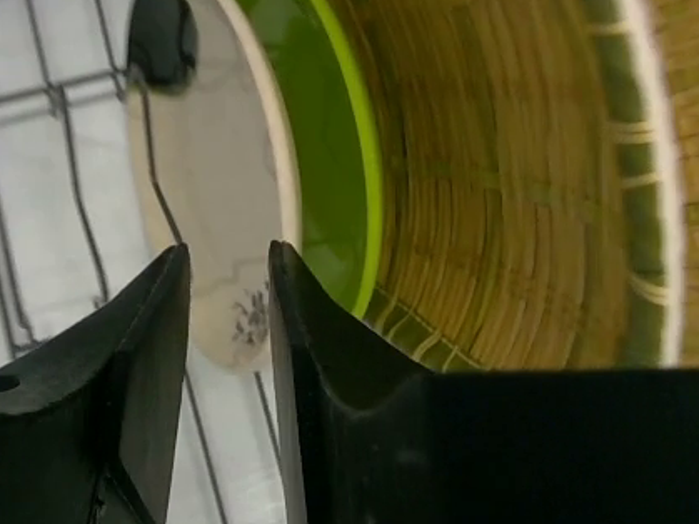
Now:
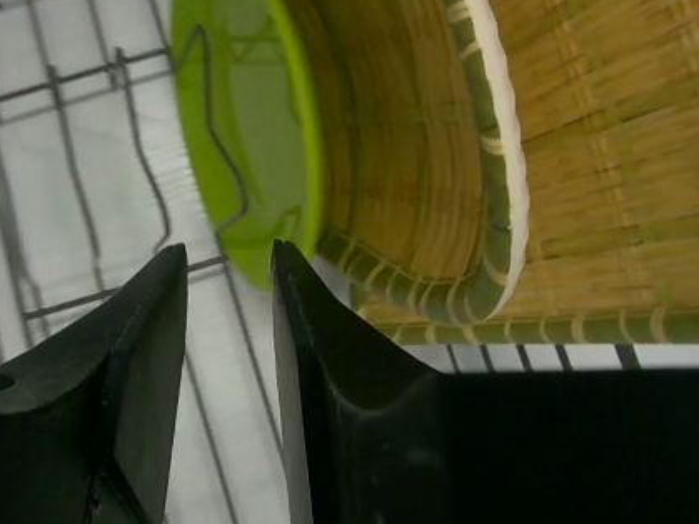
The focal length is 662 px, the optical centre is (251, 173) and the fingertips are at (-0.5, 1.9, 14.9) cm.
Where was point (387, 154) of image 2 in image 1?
[444, 212]
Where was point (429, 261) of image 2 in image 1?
[499, 351]
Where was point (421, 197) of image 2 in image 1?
[487, 272]
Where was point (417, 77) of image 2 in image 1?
[497, 141]
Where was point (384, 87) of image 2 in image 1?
[447, 138]
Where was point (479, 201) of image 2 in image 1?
[579, 305]
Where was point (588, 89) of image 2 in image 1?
[698, 174]
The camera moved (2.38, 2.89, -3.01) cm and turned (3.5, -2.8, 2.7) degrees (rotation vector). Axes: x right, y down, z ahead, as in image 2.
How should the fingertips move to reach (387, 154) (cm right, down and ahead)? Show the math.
Match in image 1: (444, 212)
Lens distortion: small
Corrected for the turn = (444, 212) rotated by (-3.5, 2.8, -2.7) degrees = (483, 244)
Disparity in x = 483 - 387 = 96 px
Pixels from centre = 483 - 251 = 232 px
Depth = (focal length × move right - pixels from centre × move ahead) / disparity = (662 × 2.38 - 232 × (-3.01)) / 96 = (1575.56 - (-698.32)) / 96 = 2273.88 / 96 = 23.7 cm
Right of the camera = (x - centre x) × depth / focal length = (387 - 251) × 23.7 / 662 = 4.9 cm
Down from the camera = (y - centre y) × depth / focal length = (154 - 173) × 23.7 / 662 = -0.7 cm
Offset = (right, down, depth) - fingertips = (4.9, -0.7, 23.7) - (-0.5, 1.9, 14.9) = (5.4, -2.6, 8.8) cm
Would closing now pinch that exact spot? no
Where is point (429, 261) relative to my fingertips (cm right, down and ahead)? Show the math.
Match in image 1: (499, 351)
Lens distortion: small
Corrected for the turn = (499, 351) rotated by (-3.5, 2.8, -2.7) degrees = (551, 386)
Disparity in y = 386 - 261 = 125 px
Pixels from centre = 386 - 173 = 213 px
Depth = (focal length × move down - pixels from centre × move ahead) / disparity = (662 × 2.89 - 213 × (-3.01)) / 125 = (1913.18 - (-641.13)) / 125 = 2554.31 / 125 = 20.4 cm
Right of the camera = (x - centre x) × depth / focal length = (429 - 251) × 20.4 / 662 = 5.5 cm
Down from the camera = (y - centre y) × depth / focal length = (261 - 173) × 20.4 / 662 = 2.7 cm
Offset = (right, down, depth) - fingertips = (5.5, 2.7, 20.4) - (-0.5, 1.9, 14.9) = (6.0, 0.8, 5.5) cm
Would closing now pinch that exact spot? no
